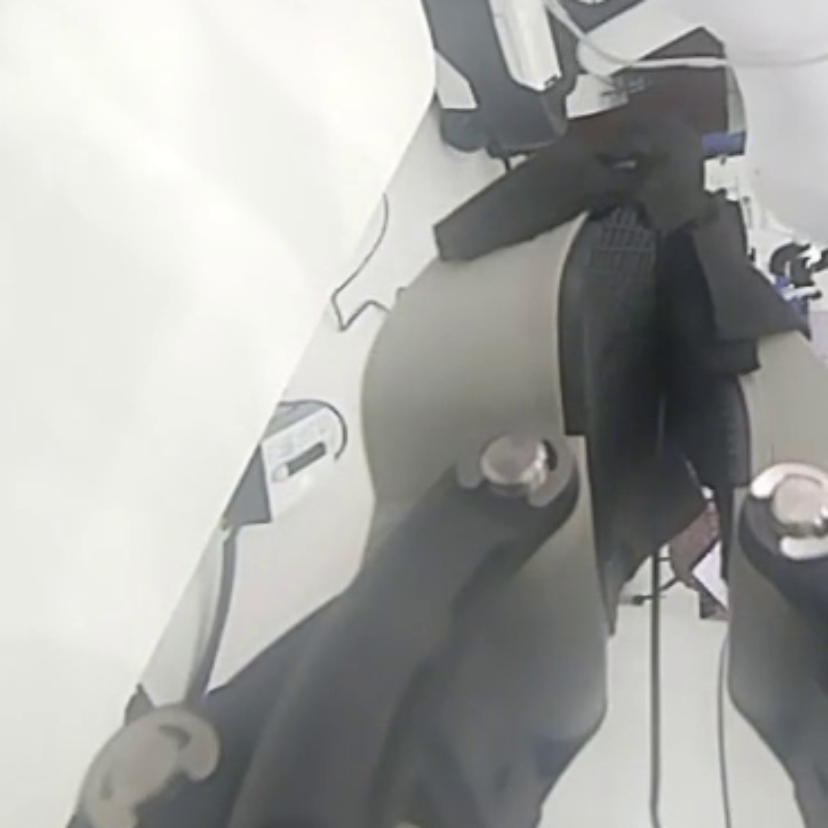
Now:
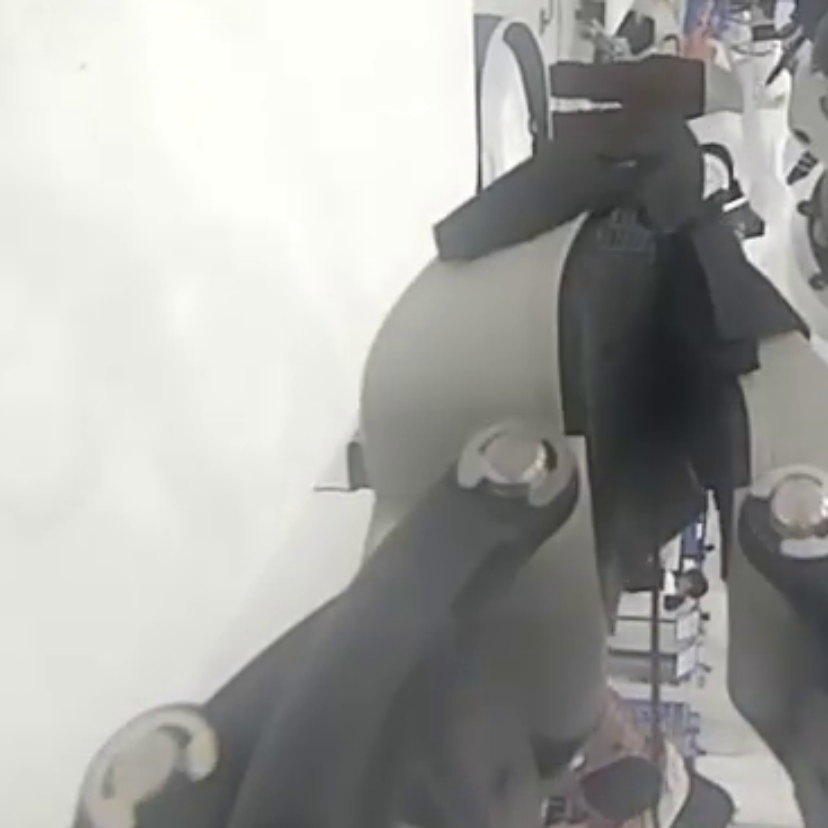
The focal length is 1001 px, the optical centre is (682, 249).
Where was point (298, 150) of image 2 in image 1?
[227, 45]
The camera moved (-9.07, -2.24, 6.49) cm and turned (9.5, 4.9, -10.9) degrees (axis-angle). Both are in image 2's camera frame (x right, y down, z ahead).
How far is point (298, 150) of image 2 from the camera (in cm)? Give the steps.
In image 1: (227, 45)
Lens distortion: small
Without the rotation = (227, 45) rotated by (-9.5, -4.9, 10.9) degrees = (166, 117)
Shift in x = 166 - 298 = -132 px
Pixels from centre = 166 - 682 = -516 px
Depth = (focal length * move right - pixels from centre * move ahead) / shift = (1001 * (-9.07) - (-516) * 6.49) / (-132) = (-9079.07 - (-3348.84)) / (-132) = -5730.23 / (-132) = 43.4 cm
